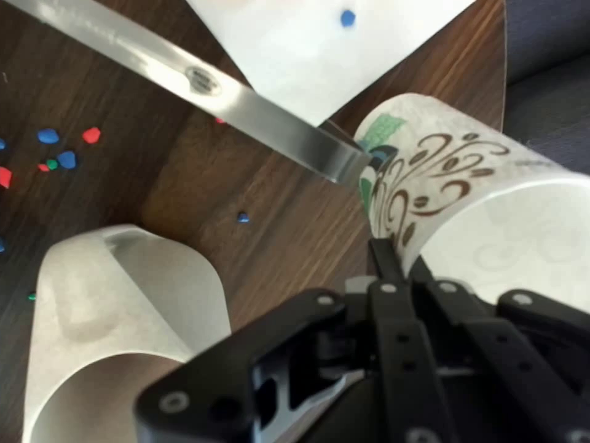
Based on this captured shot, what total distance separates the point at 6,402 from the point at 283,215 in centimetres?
19.5

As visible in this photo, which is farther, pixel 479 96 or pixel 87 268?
pixel 479 96

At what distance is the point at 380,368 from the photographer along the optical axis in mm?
87

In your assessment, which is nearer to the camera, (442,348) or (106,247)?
(442,348)

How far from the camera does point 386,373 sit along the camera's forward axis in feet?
0.279

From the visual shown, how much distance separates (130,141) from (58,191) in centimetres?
4.4

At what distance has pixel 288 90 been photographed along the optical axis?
0.764 ft

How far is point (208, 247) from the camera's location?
0.852ft

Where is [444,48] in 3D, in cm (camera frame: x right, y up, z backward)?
(8.3, 9.6, -24.8)

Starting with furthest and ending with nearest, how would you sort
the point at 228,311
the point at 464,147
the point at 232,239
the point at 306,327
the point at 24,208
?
the point at 228,311 > the point at 232,239 > the point at 24,208 > the point at 464,147 > the point at 306,327

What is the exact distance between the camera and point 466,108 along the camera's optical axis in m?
0.267

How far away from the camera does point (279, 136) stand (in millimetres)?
143

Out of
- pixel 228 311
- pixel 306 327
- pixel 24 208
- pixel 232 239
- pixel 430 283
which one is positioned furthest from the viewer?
pixel 228 311

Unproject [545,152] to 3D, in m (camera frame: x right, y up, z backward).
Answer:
(0.520, 0.142, -0.922)

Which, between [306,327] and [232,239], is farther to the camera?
[232,239]

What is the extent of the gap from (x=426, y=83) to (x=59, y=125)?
192mm

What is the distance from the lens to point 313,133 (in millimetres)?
144

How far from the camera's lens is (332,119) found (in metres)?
0.248

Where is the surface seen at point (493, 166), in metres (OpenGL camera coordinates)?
(0.064, 0.018, -0.145)

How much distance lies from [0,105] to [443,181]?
192mm

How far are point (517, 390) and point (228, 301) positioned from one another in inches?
8.52

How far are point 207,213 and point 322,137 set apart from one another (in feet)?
0.405

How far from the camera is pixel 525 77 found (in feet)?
3.406
